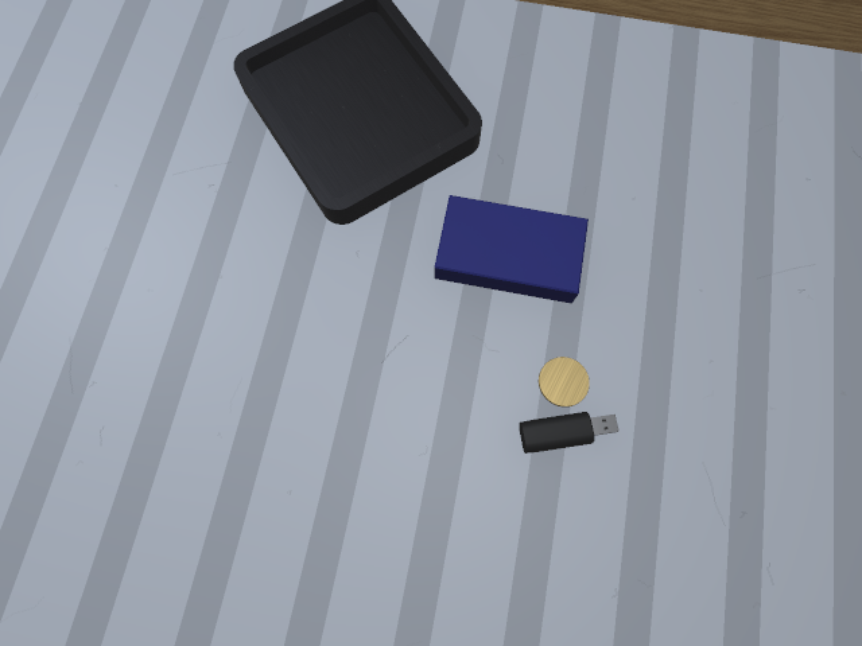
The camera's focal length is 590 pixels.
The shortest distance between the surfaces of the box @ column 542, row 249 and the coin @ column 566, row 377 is 2.8 centimetres.
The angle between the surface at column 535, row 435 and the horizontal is 1°.
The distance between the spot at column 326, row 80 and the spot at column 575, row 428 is 23.0 centimetres.
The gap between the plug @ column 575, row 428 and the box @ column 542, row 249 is 5.5 centimetres.
